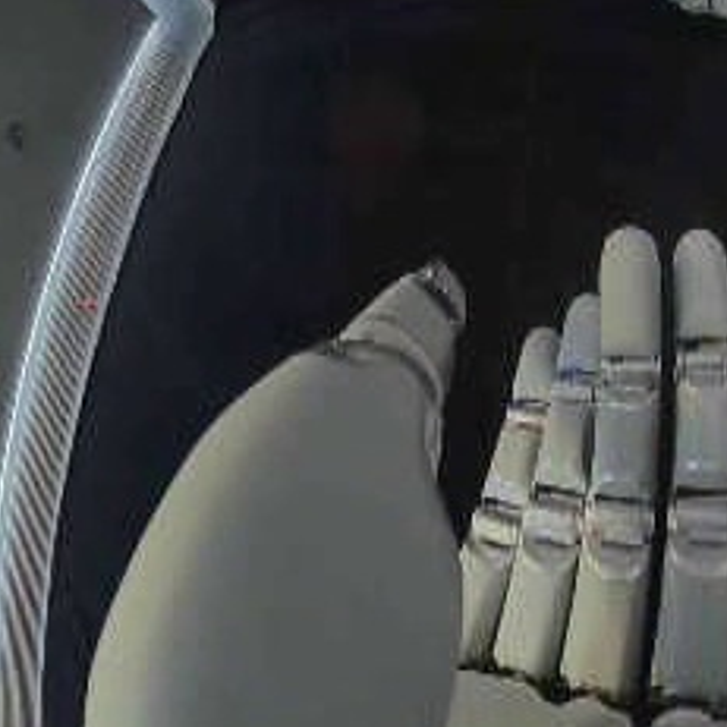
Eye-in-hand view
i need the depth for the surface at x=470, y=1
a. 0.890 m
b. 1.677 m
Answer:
a. 0.890 m
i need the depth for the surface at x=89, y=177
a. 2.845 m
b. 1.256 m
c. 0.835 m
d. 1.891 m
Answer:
b. 1.256 m
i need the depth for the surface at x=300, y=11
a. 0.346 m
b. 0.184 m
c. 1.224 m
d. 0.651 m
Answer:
c. 1.224 m
